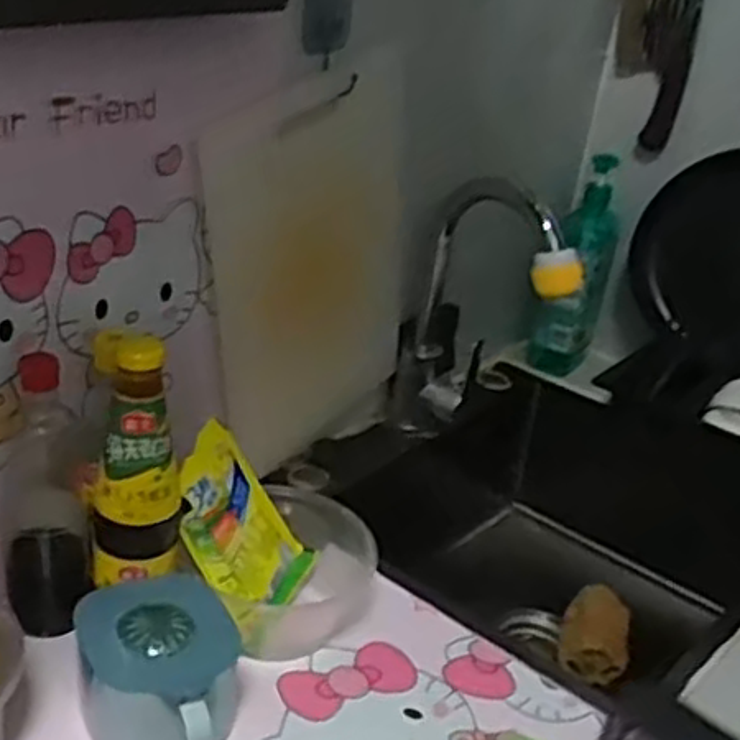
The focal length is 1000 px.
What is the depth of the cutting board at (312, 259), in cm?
96.8
